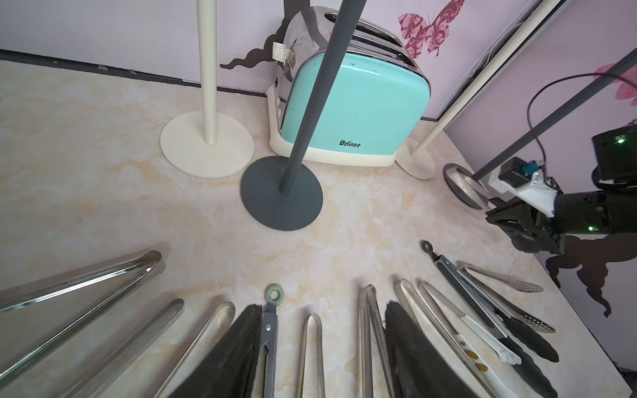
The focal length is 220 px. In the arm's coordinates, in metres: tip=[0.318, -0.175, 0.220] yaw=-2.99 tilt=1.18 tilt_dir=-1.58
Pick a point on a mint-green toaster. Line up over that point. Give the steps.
Mint-green toaster: pixel (377, 102)
Going straight down, the gripper lands at: (255, 356)
Error right in the image ~ 0.115 m
Error up in the image ~ 0.301 m
Image right, in the arm's axes = (cos(yaw), sin(yaw)) = (cos(-2.99), sin(-2.99)) = (-0.989, -0.151)
Image up, in the arm's axes = (-sin(yaw), cos(yaw)) = (0.151, -0.989)
Move = error right * image right + error up * image up = 0.115 * (-0.989, -0.151) + 0.301 * (0.151, -0.989) = (-0.068, -0.315) m
Target = tip + move = (0.318, -0.175) + (-0.068, -0.315) = (0.250, -0.490) m
Length of the move = sqrt((-0.068)**2 + (-0.315)**2) = 0.322 m
Lined up before the move (within 0.02 m)? 0.322 >= 0.02, so no
